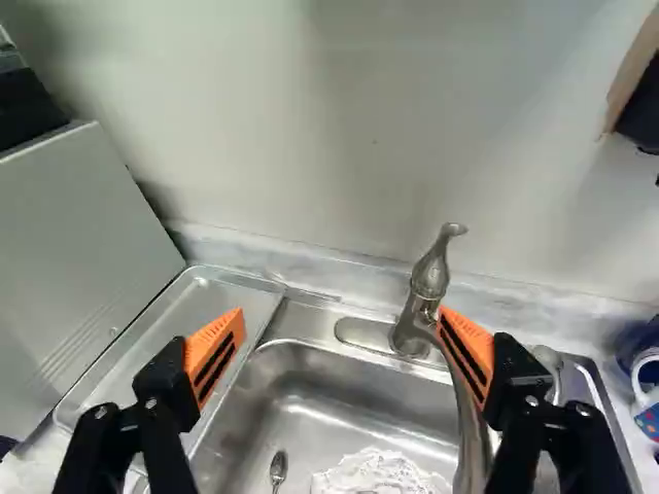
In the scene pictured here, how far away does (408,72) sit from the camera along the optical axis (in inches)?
10.18

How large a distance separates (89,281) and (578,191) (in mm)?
673

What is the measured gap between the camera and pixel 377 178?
0.35 meters

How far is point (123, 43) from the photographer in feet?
1.00

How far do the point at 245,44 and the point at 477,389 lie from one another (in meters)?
0.39

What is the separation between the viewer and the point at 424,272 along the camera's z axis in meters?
0.30

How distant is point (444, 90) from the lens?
261 mm

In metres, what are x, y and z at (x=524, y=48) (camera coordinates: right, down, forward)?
(0.174, -0.199, 0.222)

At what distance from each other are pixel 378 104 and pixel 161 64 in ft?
0.96

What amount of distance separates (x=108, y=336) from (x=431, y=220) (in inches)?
21.80

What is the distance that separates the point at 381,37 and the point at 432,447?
650 millimetres

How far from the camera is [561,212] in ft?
1.03

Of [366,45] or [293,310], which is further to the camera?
[293,310]

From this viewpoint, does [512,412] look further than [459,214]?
No

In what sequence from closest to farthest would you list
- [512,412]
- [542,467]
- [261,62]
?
[512,412] < [261,62] < [542,467]

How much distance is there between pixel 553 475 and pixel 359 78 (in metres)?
0.61

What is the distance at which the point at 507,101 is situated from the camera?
0.25m

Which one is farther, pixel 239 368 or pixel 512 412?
pixel 239 368

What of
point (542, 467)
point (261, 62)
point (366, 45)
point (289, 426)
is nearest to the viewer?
point (366, 45)

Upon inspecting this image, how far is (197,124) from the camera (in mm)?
363

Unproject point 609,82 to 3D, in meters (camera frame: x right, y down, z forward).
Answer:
(0.256, -0.169, 0.220)

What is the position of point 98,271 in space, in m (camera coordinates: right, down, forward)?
(-0.365, 0.017, 0.364)

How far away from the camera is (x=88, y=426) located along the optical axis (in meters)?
0.09
